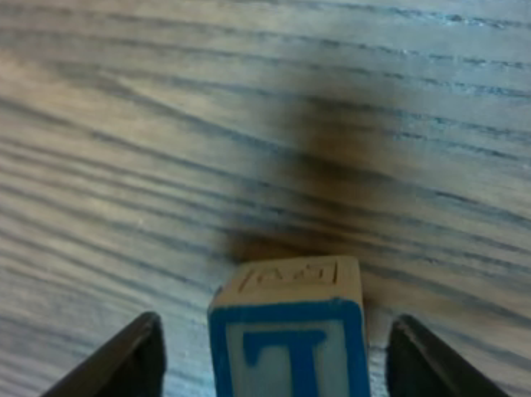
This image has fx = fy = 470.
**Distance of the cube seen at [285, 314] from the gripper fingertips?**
My estimate: 1.2 cm.

